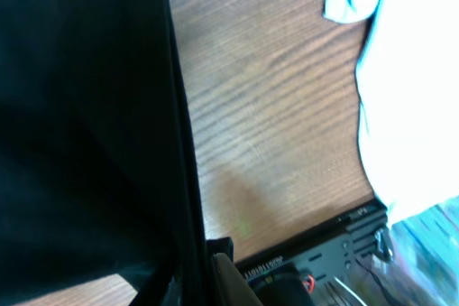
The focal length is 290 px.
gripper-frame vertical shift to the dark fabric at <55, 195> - 4.1 centimeters down
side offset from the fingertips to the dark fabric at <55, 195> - 10.4 centimeters to the left
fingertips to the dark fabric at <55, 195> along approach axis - 11.3 centimeters
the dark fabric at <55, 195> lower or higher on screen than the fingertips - higher
